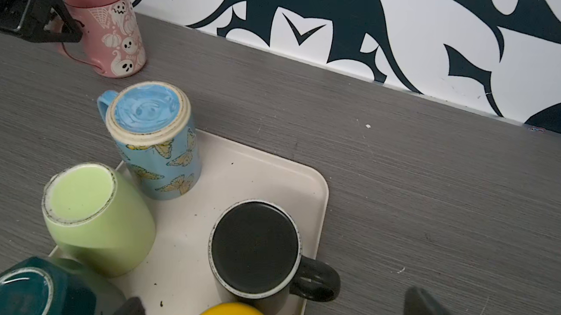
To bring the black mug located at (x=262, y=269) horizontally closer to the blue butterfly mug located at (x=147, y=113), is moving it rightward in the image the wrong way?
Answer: yes
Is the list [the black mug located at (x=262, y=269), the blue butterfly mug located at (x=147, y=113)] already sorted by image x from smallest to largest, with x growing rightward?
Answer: no
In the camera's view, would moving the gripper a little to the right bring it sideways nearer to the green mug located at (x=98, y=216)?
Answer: no
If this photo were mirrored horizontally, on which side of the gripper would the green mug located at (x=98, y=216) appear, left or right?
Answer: right
